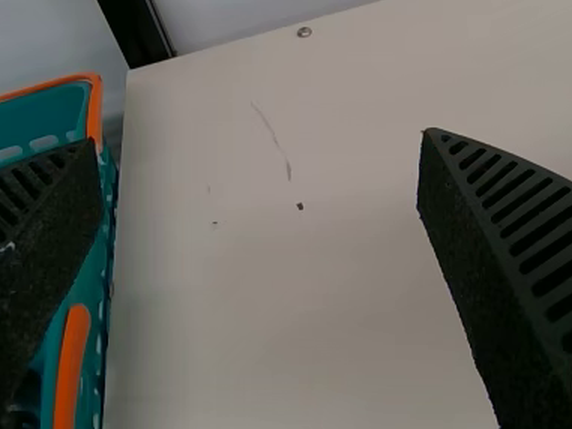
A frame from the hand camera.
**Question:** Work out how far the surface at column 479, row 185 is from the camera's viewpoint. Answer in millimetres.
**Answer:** 108

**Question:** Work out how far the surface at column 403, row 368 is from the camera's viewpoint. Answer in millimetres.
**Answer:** 312

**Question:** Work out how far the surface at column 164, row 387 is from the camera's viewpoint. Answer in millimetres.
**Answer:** 333

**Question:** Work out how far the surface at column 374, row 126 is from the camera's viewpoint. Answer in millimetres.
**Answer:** 424

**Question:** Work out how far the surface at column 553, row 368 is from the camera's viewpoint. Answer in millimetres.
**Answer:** 75

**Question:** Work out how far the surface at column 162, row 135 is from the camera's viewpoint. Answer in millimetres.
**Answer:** 466

